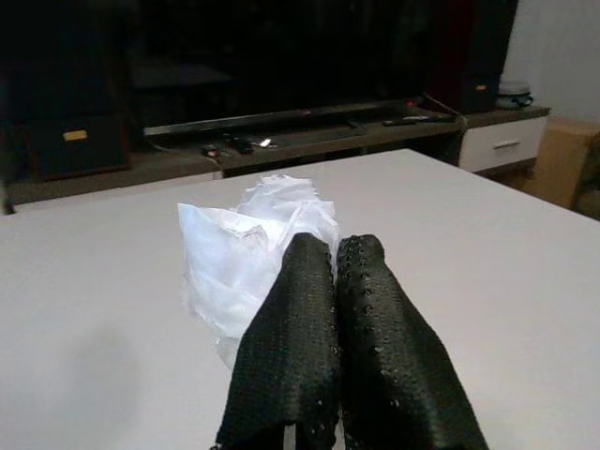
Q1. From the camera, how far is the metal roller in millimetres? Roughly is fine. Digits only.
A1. No metal roller in this image.

